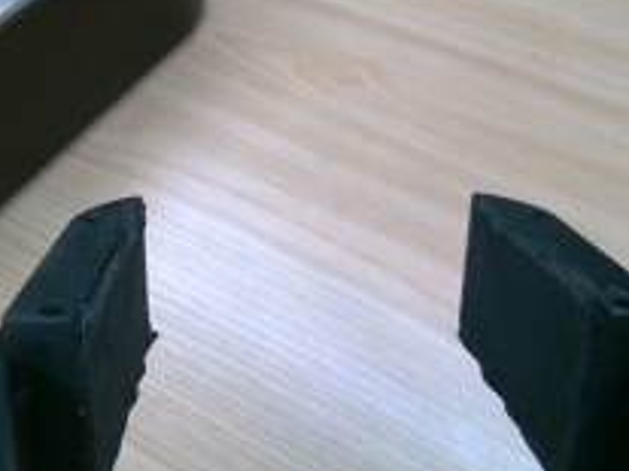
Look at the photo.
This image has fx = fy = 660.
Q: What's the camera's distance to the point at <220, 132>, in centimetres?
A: approximately 24.2 cm
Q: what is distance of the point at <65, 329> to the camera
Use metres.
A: approximately 0.067 m
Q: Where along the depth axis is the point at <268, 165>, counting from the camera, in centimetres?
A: approximately 23.5 cm
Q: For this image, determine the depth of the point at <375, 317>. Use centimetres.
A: approximately 20.4 cm
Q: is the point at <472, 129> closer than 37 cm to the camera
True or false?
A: true
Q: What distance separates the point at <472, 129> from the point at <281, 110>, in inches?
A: approximately 2.8 in
